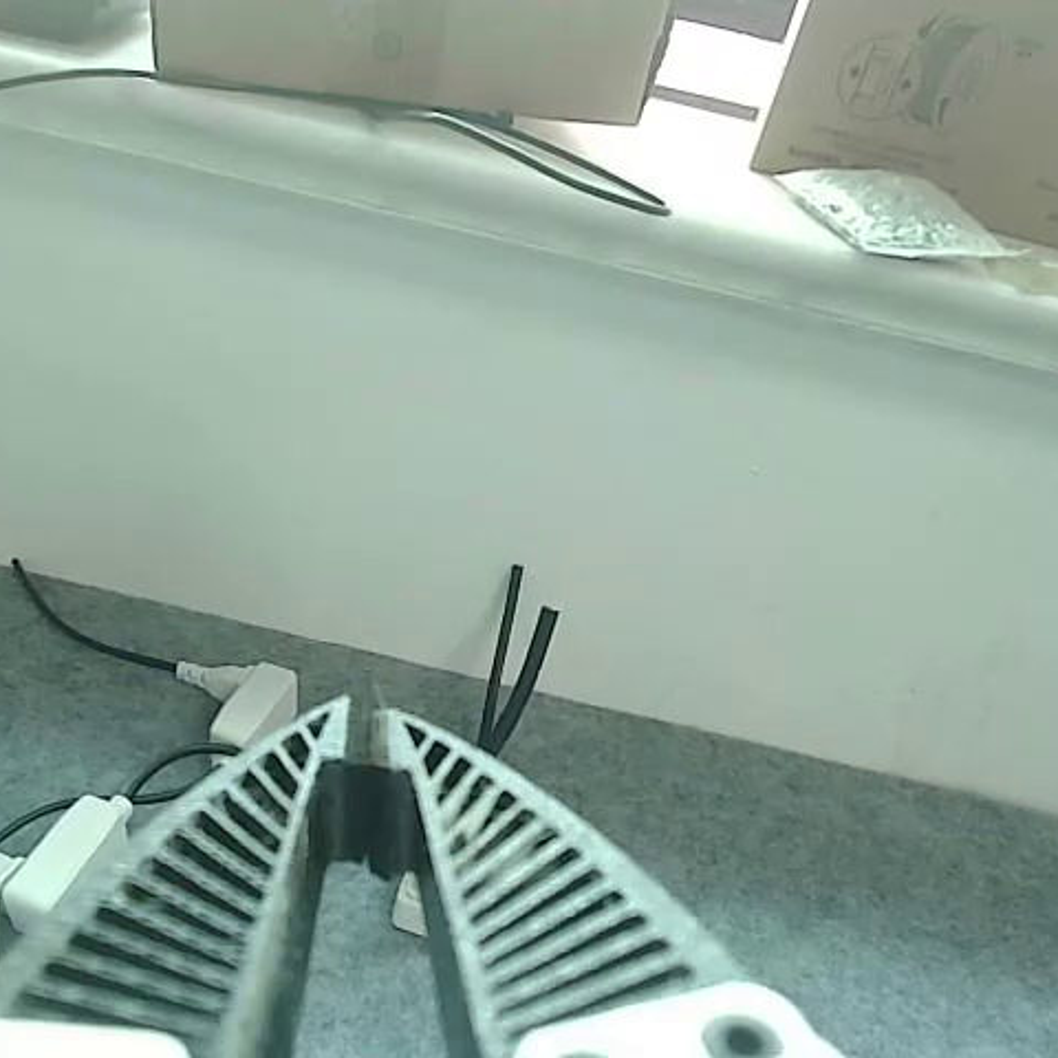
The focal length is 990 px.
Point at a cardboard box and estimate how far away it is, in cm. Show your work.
Position in the image: (576, 60)
Edges: (157, 61), (660, 61)
Apparent size = 660 − 157 = 503 px
Physical size ≈ 18.2 cm
Depth = focal length × physical size / apparent size = 990 × 18.2 / 503 = 35.8 cm
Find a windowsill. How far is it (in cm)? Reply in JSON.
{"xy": [1052, 309], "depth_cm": 34.9}
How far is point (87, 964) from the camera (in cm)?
8.7
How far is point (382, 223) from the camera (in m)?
0.390
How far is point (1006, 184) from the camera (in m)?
0.386
